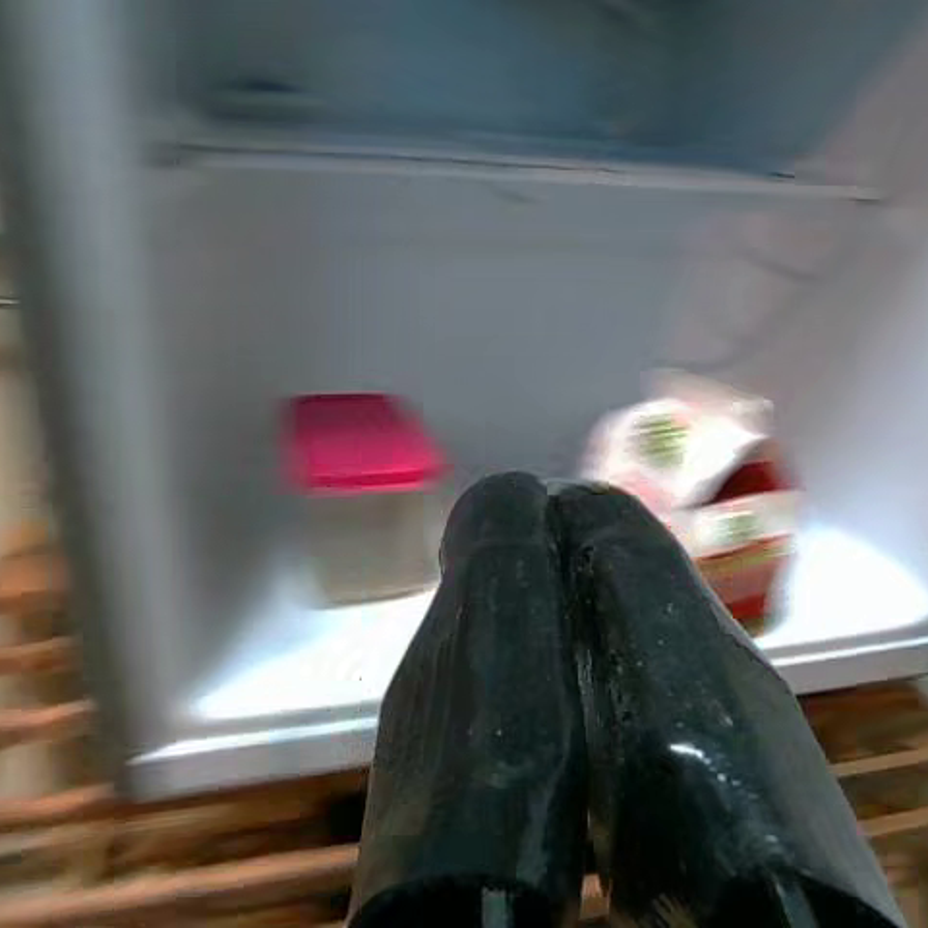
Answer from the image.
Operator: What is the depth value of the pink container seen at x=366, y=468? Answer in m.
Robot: Looks like 0.323 metres.
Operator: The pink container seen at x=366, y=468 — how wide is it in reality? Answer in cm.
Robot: 5.4 centimetres or so.
